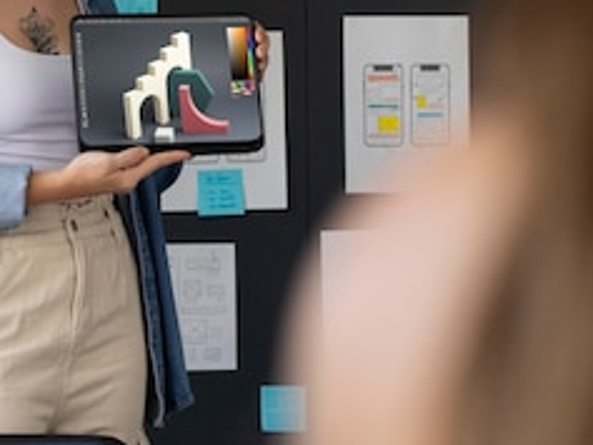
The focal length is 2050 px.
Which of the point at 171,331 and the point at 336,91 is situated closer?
the point at 171,331

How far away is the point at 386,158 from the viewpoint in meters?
4.91

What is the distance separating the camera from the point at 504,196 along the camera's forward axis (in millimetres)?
441

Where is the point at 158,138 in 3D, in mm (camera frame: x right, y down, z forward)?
(-237, -144, 3525)

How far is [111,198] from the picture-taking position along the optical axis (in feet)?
11.6

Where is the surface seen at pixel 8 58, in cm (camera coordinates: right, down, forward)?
(-49, -28, 345)

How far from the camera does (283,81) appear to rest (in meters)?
4.88

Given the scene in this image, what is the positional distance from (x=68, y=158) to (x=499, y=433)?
3.09 m

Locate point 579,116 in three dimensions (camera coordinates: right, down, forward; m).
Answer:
(0.06, -0.02, 0.43)

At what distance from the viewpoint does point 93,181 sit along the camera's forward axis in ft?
11.1

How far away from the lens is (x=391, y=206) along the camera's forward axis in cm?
48

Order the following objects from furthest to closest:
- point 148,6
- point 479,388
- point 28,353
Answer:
point 148,6
point 28,353
point 479,388

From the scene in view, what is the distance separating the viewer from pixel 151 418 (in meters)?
3.63

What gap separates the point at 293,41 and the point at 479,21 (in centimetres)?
439

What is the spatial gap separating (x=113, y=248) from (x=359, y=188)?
1406 millimetres

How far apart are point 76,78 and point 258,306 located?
153 centimetres

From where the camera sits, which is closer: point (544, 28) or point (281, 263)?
point (544, 28)

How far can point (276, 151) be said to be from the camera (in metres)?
4.88

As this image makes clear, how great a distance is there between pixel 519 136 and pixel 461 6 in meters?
4.58

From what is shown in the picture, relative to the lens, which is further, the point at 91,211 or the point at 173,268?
the point at 173,268

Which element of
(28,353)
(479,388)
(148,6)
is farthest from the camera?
(148,6)

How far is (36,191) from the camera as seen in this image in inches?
131

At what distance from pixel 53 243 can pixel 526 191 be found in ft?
9.94
